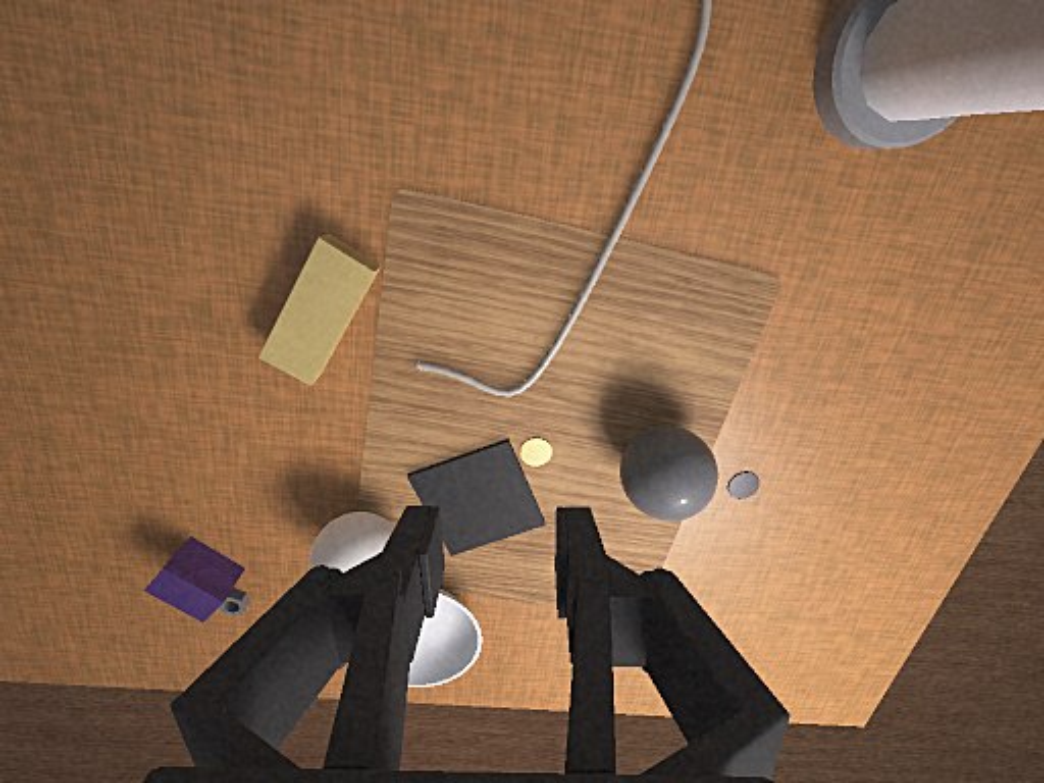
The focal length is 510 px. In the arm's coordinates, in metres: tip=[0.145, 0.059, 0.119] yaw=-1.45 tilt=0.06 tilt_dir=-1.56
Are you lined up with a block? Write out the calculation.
Block: at (319, 308)
Spot straight below the gripper: (499, 325)
Offset right in the picture ~ -0.112 m
Offset up in the picture ~ 0.019 m
Picture right, in the arm's axes = (cos(yaw), sin(yaw)) = (cos(-1.45), sin(-1.45)) = (0.121, -0.993)
Picture up, in the arm's axes = (-sin(yaw), cos(yaw)) = (0.993, 0.121)
Move = offset right * picture right + offset up * picture up = -0.112 * (0.121, -0.993) + 0.019 * (0.993, 0.121) = (0.005, 0.114) m
Goal = tip + move = (0.145, 0.059) + (0.005, 0.114) = (0.150, 0.173) m
Distance to move = sqrt(0.005**2 + 0.114**2) = 0.114 m
Lined up (within 0.02 m)? 0.114 >= 0.02, so no
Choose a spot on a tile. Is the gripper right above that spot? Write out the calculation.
Tile: at (480, 496)
Spot straight below the gripper: (499, 325)
Offset right in the picture ~ -0.018 m
Offset up in the picture ~ -0.136 m
Picture right, in the arm's axes = (cos(yaw), sin(yaw)) = (cos(-1.45), sin(-1.45)) = (0.121, -0.993)
Picture up, in the arm's axes = (-sin(yaw), cos(yaw)) = (0.993, 0.121)
Move = offset right * picture right + offset up * picture up = -0.018 * (0.121, -0.993) + (-0.136) * (0.993, 0.121) = (-0.137, 0.001) m
Goal = tip + move = (0.145, 0.059) + (-0.137, 0.001) = (0.008, 0.060) m
Distance to move = sqrt((-0.137)**2 + 0.001**2) = 0.137 m
Lined up (within 0.02 m)? 0.137 >= 0.02, so no
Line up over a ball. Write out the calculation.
Ball: at (669, 474)
Spot straight below the gripper: (499, 325)
Offset right in the picture ~ 0.108 m
Offset up in the picture ~ -0.084 m
Picture right, in the arm's axes = (cos(yaw), sin(yaw)) = (cos(-1.45), sin(-1.45)) = (0.121, -0.993)
Picture up, in the arm's axes = (-sin(yaw), cos(yaw)) = (0.993, 0.121)
Move = offset right * picture right + offset up * picture up = 0.108 * (0.121, -0.993) + (-0.084) * (0.993, 0.121) = (-0.070, -0.117) m
Goal = tip + move = (0.145, 0.059) + (-0.070, -0.117) = (0.075, -0.058) m
Distance to move = sqrt((-0.070)**2 + (-0.117)**2) = 0.136 m
Already lined up (within 0.02 m)? 0.136 >= 0.02, so no
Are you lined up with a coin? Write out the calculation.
Coin: at (535, 451)
Spot straight below the gripper: (499, 325)
Offset right in the picture ~ 0.024 m
Offset up in the picture ~ -0.099 m
Picture right, in the arm's axes = (cos(yaw), sin(yaw)) = (cos(-1.45), sin(-1.45)) = (0.121, -0.993)
Picture up, in the arm's axes = (-sin(yaw), cos(yaw)) = (0.993, 0.121)
Move = offset right * picture right + offset up * picture up = 0.024 * (0.121, -0.993) + (-0.099) * (0.993, 0.121) = (-0.095, -0.036) m
Goal = tip + move = (0.145, 0.059) + (-0.095, -0.036) = (0.050, 0.023) m
Distance to move = sqrt((-0.095)**2 + (-0.036)**2) = 0.102 m
Lined up (within 0.02 m)? 0.102 >= 0.02, so no
